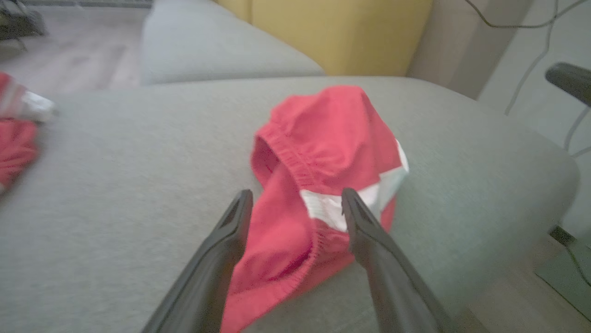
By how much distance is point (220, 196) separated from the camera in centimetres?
21.3

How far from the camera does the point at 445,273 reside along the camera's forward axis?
22.1cm

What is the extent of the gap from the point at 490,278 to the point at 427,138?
0.208 m

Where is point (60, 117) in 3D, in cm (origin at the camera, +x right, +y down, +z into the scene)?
(-31.1, -7.8, 28.2)

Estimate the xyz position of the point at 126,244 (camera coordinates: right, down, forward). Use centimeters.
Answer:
(-13.0, 5.3, 16.9)

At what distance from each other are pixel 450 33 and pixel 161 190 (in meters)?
0.949

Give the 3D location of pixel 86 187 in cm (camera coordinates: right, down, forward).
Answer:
(-19.1, 1.0, 19.8)

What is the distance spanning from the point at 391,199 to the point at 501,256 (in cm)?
17.7

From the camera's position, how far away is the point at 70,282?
0.478 feet

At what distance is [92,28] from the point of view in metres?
2.281

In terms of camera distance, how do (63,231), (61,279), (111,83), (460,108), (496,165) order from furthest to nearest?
(111,83) > (460,108) > (496,165) > (63,231) > (61,279)

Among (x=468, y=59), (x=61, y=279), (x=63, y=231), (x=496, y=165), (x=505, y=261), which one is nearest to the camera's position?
(x=61, y=279)

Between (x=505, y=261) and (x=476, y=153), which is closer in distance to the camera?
(x=505, y=261)

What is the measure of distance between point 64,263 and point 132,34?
2983 millimetres

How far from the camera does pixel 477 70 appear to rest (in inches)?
30.77

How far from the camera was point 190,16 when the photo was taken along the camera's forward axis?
1.045m

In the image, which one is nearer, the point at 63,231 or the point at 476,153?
the point at 63,231

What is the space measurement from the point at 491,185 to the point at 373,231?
340 mm

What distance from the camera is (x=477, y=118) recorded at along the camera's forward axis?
47.3 cm

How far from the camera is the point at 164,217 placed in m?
0.190

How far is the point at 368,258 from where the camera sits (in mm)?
79

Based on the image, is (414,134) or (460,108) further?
(460,108)

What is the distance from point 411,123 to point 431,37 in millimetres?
627
